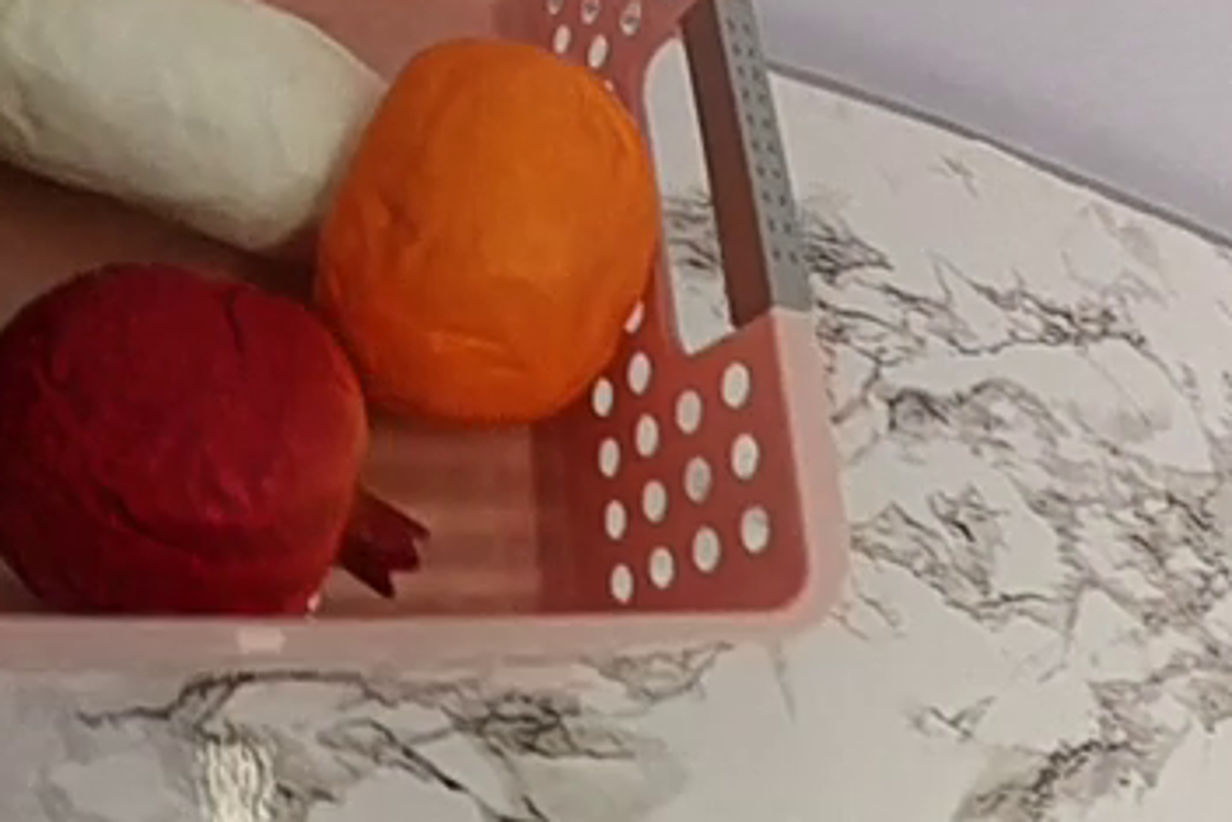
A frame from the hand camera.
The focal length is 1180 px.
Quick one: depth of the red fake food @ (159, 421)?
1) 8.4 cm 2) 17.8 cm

2) 17.8 cm

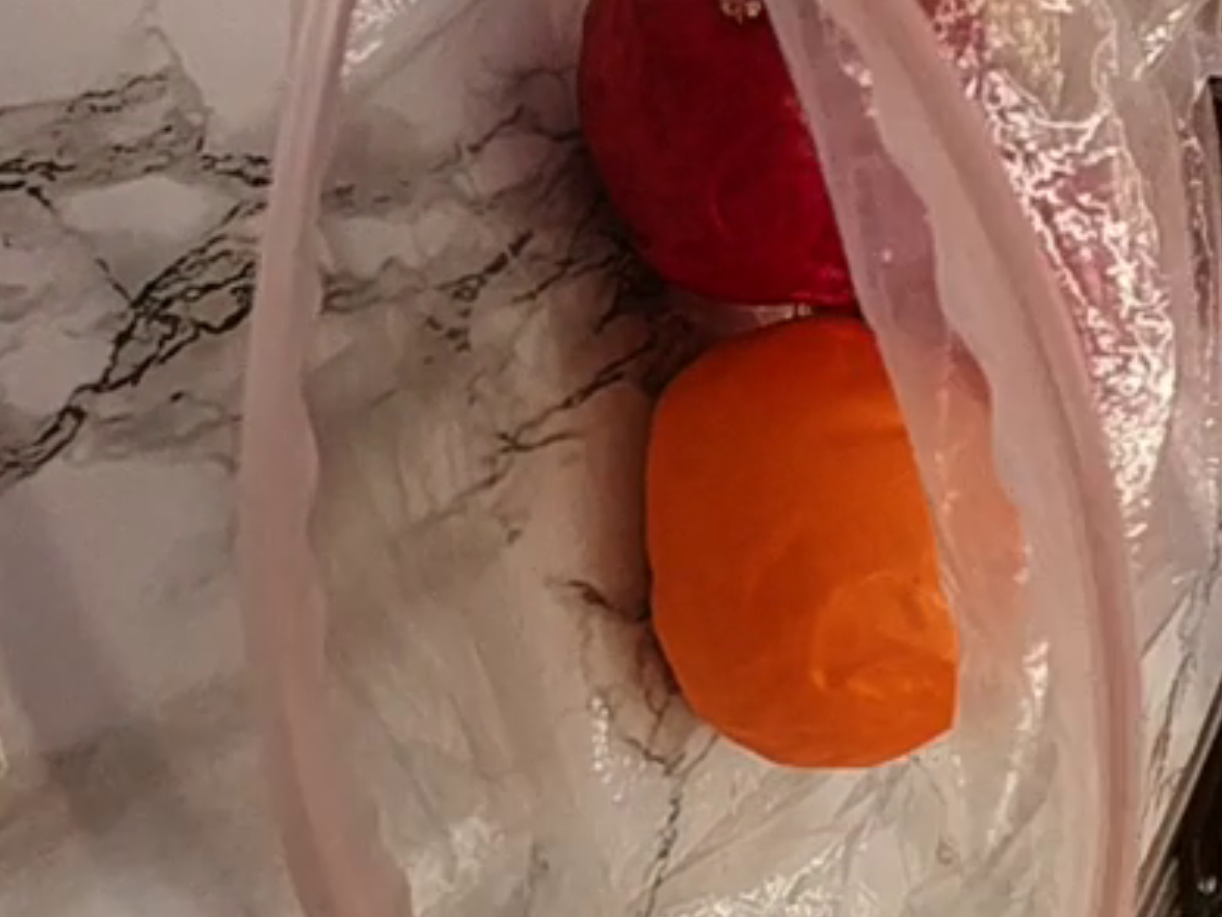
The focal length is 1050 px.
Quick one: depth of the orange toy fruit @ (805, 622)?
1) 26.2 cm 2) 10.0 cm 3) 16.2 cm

3) 16.2 cm

